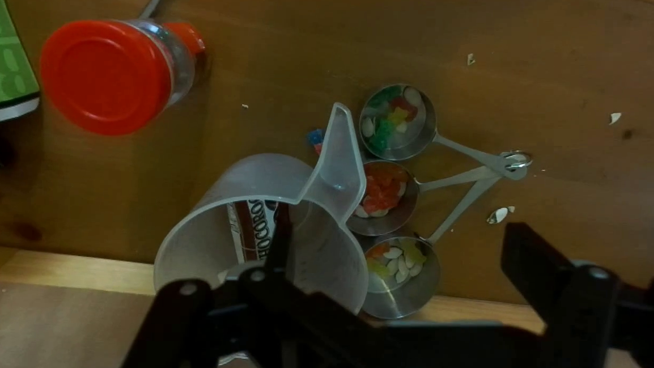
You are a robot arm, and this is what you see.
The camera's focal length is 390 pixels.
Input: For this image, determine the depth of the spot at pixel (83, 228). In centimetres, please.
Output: approximately 36.2 cm
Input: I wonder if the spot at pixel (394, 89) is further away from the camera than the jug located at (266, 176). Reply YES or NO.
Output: YES
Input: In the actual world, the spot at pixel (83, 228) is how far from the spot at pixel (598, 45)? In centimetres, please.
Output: approximately 48.1 cm
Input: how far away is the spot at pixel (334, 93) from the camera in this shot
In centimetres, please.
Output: approximately 32.7 cm
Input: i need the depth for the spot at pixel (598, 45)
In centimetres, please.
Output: approximately 32.5 cm
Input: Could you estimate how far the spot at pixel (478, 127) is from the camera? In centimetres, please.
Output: approximately 34.7 cm
